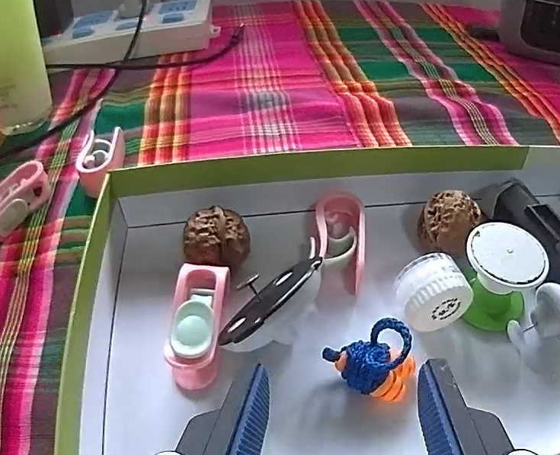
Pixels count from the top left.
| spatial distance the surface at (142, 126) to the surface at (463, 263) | 20.9 cm |
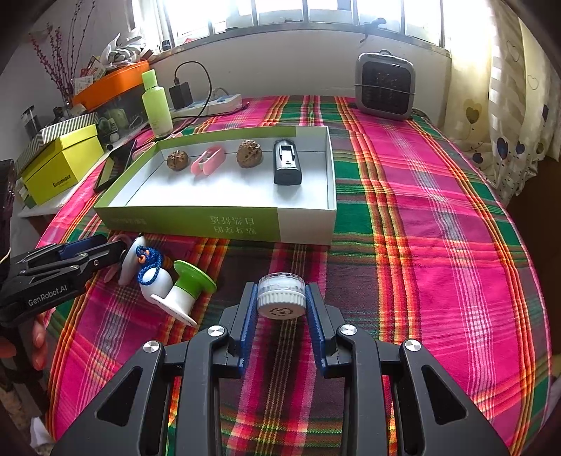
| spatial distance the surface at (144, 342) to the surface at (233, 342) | 9.6 cm |
